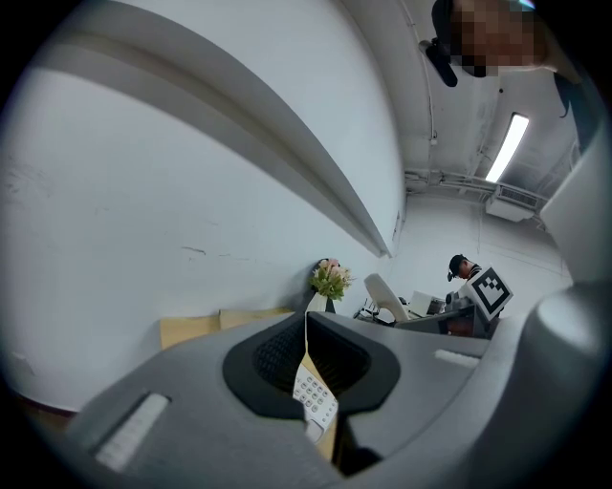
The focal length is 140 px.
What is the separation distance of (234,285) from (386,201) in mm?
1670

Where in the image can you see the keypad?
(315, 393)

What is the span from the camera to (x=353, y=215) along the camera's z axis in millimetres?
1218

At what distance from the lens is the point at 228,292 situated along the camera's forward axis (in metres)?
0.518

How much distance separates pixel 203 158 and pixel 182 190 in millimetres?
120

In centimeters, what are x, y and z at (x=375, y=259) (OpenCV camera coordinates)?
(114.9, 27.7, 228.6)

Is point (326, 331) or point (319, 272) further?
point (319, 272)

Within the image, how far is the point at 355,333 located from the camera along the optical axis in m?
0.073

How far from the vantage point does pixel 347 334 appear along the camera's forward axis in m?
0.073

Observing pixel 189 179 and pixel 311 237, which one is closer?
pixel 189 179

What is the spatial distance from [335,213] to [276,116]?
69.8 cm

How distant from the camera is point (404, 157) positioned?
2.174 m

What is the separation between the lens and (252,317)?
512 mm

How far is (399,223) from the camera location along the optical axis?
281.4cm

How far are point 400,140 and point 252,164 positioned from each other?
2.631m

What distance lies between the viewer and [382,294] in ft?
0.727

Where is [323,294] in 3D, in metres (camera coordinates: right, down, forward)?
(0.065, 0.202, 0.540)

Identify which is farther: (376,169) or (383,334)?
(376,169)
